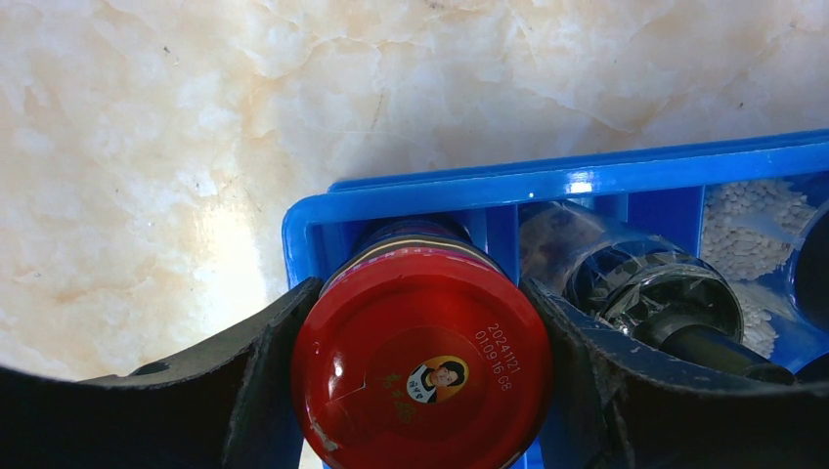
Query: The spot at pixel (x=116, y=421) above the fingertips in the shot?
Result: No
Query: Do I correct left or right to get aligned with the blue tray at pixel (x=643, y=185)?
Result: Right
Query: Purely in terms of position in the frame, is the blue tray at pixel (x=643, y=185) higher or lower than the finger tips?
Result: Higher
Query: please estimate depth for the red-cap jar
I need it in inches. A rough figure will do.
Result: About 4 inches
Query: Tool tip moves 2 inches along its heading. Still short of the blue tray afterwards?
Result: No
